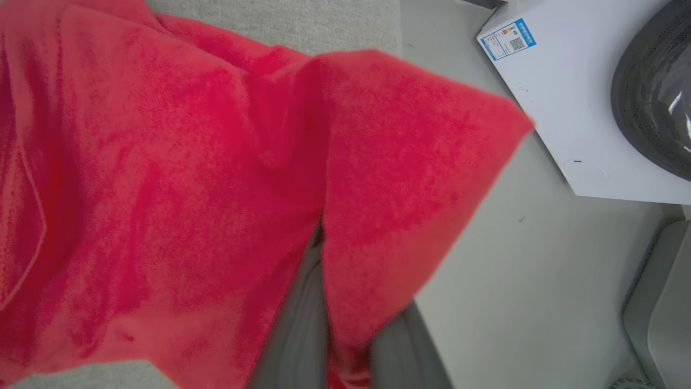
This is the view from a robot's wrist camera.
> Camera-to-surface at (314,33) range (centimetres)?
16.7
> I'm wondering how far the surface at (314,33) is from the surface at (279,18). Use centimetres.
2.3
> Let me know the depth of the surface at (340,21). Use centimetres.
17.5
